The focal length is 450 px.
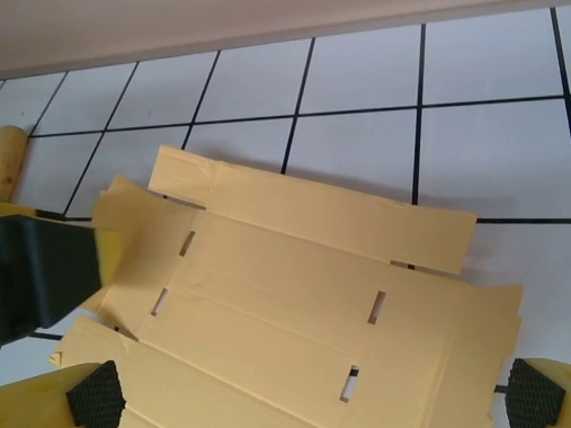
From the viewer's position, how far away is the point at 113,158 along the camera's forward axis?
1.368 feet

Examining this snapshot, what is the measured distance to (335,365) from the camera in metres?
0.255

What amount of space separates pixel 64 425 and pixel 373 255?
0.222 meters

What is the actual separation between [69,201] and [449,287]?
0.331 metres

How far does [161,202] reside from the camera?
0.344 m

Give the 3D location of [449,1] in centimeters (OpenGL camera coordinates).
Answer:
(14.5, 18.8, -38.8)

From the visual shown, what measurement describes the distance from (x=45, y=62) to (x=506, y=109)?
0.528 meters

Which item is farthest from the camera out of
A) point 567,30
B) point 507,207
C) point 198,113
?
point 198,113

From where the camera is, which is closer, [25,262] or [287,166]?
[25,262]

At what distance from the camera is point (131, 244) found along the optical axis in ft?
1.102

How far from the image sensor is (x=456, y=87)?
1.098 feet

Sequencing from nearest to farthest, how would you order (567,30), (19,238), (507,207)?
(19,238)
(507,207)
(567,30)

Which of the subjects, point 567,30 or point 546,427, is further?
point 567,30

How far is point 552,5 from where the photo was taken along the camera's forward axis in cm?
34.7

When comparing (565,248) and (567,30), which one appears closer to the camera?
(565,248)

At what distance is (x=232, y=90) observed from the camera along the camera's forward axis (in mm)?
414

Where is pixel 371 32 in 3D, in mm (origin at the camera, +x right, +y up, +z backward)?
(77, 163, -397)

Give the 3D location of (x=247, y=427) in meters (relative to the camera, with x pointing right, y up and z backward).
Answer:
(-0.022, -0.122, -0.252)

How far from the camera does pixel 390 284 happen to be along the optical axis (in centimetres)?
26.7

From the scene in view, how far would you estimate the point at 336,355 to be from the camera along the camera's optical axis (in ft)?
0.846

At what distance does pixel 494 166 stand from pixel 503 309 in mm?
103

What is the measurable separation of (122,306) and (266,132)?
176mm

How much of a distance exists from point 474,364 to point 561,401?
17.2 cm
